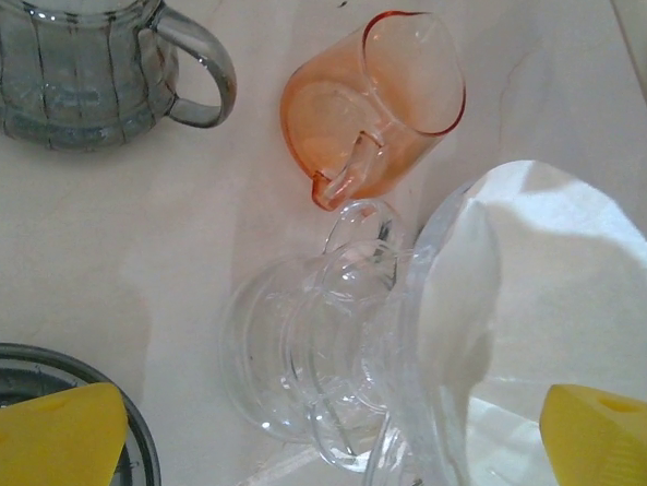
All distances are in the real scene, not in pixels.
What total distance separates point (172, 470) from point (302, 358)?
0.297 feet

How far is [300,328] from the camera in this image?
267mm

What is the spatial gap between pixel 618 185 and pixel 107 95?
1.706ft

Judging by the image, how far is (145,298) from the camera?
22.9cm

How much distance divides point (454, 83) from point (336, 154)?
82mm

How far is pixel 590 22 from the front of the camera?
0.529 metres

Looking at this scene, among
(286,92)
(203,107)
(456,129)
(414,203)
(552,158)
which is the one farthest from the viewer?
(552,158)

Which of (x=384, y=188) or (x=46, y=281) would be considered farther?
(x=384, y=188)

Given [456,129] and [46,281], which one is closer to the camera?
[46,281]

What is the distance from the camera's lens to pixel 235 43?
0.940 ft

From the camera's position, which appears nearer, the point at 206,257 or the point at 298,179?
the point at 206,257

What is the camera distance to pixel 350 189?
23.0 centimetres

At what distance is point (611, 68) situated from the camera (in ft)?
1.741

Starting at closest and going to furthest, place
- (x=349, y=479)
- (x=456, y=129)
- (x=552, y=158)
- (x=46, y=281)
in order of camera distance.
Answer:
(x=46, y=281)
(x=349, y=479)
(x=456, y=129)
(x=552, y=158)

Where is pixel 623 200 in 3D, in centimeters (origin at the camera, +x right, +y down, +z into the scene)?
(34.1, -4.8, 48.1)

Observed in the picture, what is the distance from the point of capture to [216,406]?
235mm

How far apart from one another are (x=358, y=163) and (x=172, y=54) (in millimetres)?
115

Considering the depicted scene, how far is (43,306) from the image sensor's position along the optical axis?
207mm

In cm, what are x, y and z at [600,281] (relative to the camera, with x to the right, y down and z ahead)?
(8.6, 1.2, 13.1)

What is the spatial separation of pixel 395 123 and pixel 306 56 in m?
0.127

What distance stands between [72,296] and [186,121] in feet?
0.352

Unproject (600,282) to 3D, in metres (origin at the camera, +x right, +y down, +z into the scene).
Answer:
(0.086, 0.012, 0.131)

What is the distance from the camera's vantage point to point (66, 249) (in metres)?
0.217
